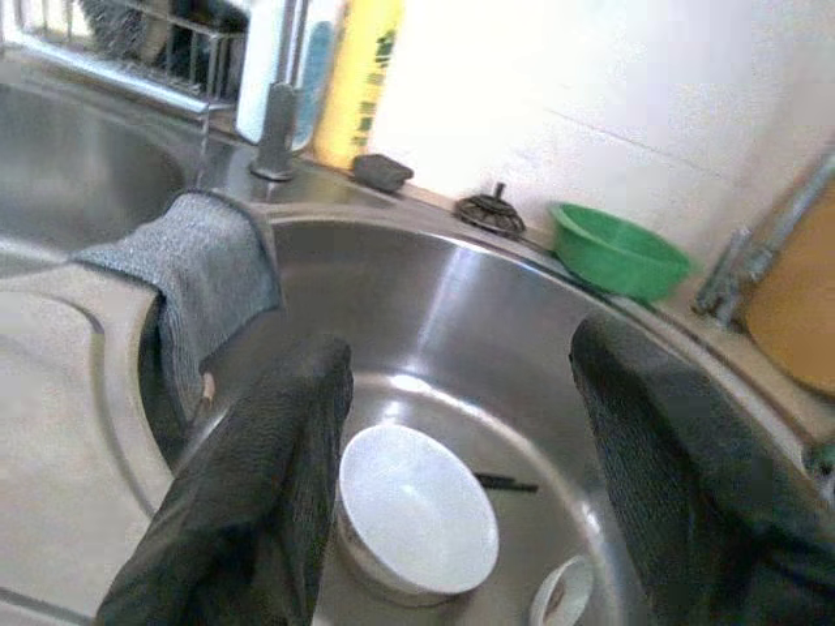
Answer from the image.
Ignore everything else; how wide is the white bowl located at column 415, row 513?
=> Roughly 13.7 cm
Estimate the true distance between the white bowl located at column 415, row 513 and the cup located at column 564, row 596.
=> Roughly 12.1 cm
